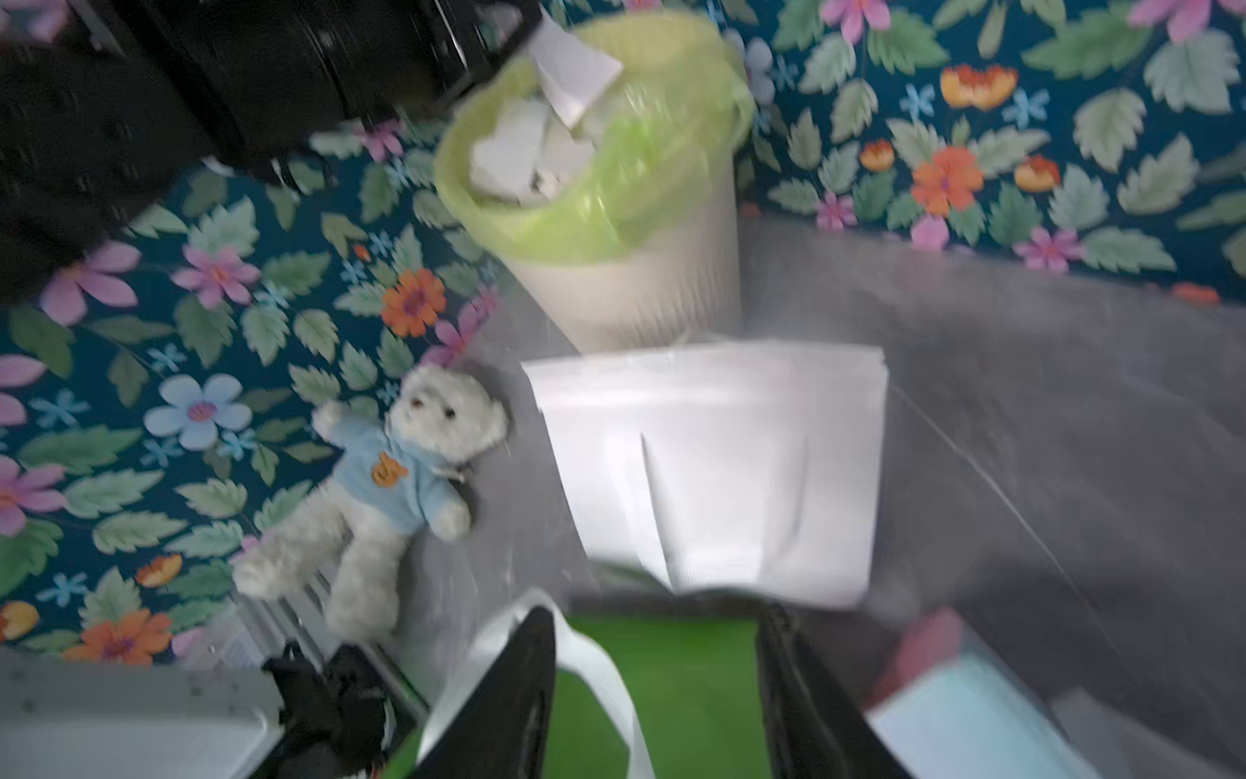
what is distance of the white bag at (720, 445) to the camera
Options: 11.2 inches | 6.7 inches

11.2 inches

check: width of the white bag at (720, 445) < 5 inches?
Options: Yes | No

No

